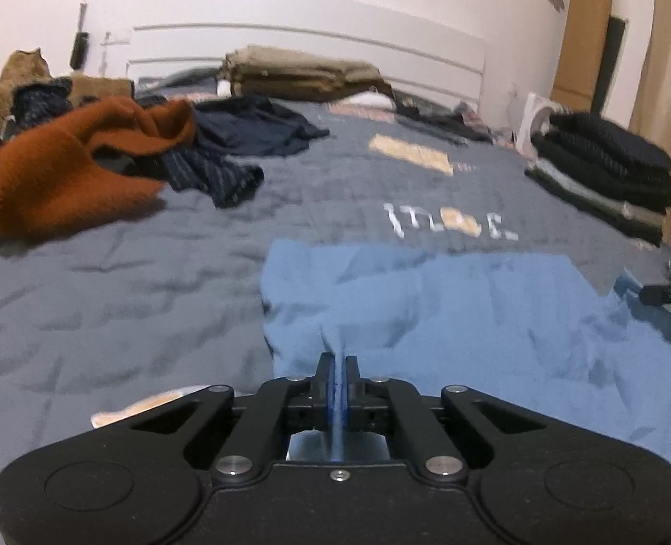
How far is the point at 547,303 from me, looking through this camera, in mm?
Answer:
279
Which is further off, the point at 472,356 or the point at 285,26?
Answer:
point at 285,26
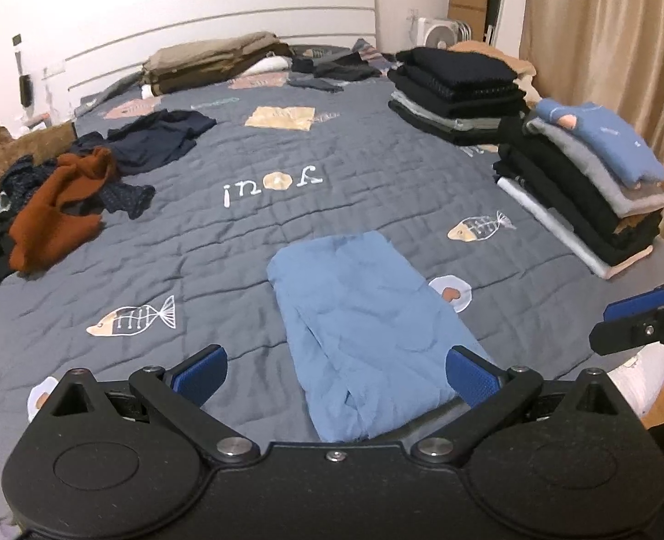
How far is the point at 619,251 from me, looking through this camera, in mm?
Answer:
406
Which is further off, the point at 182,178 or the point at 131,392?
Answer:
point at 182,178
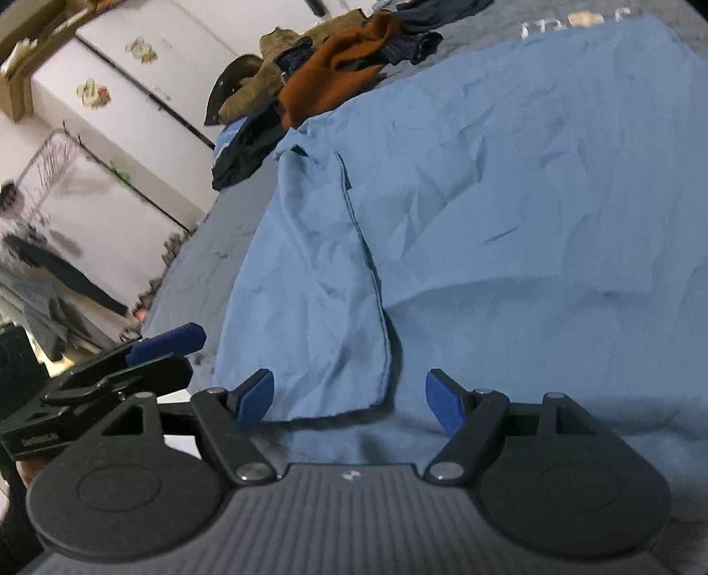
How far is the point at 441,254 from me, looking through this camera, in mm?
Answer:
205
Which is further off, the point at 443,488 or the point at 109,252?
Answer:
point at 109,252
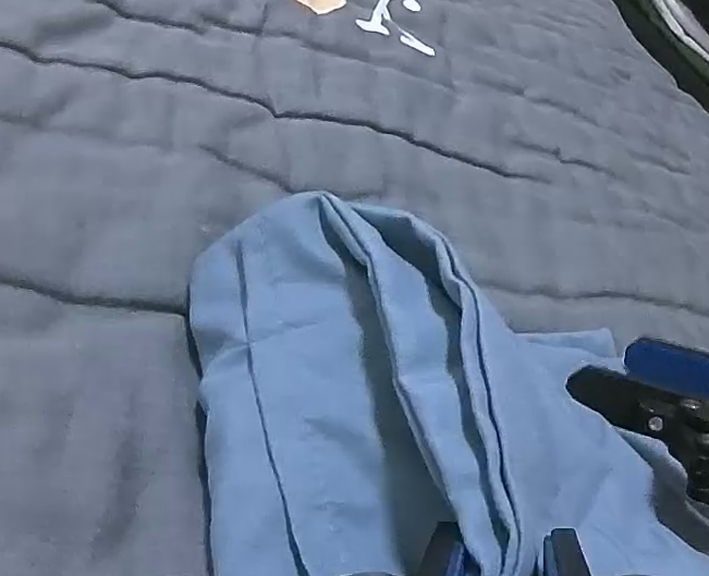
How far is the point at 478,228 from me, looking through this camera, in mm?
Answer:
352
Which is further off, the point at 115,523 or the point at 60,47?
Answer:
point at 60,47
